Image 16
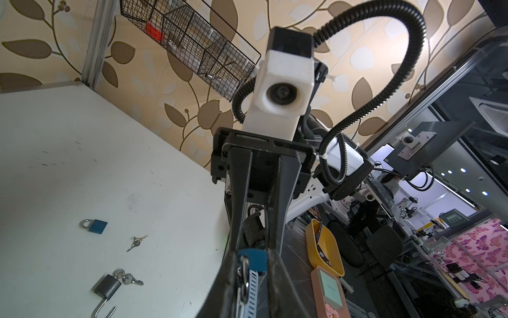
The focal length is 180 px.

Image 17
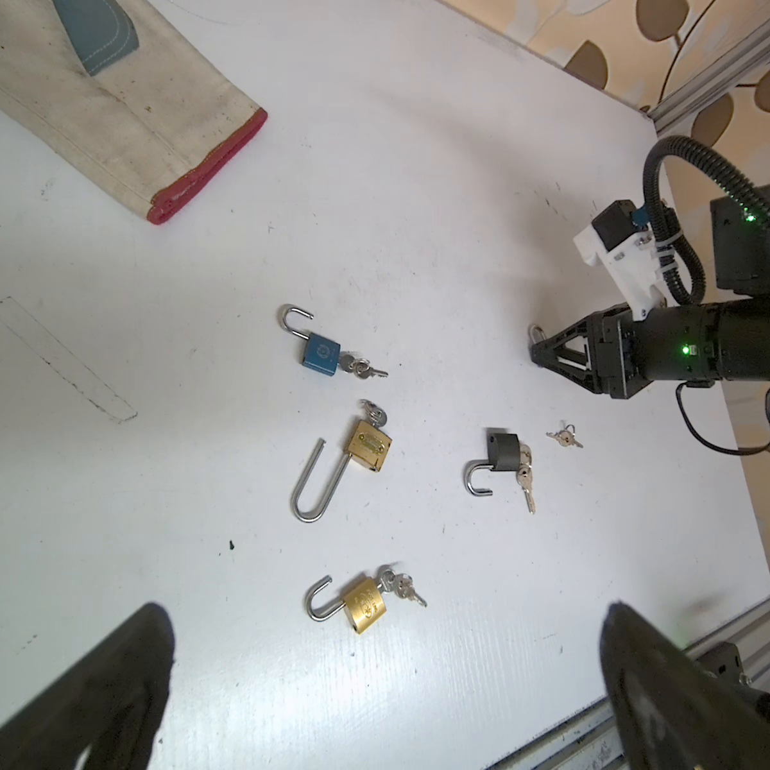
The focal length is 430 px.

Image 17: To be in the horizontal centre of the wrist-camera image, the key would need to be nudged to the left.
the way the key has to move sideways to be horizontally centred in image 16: right.
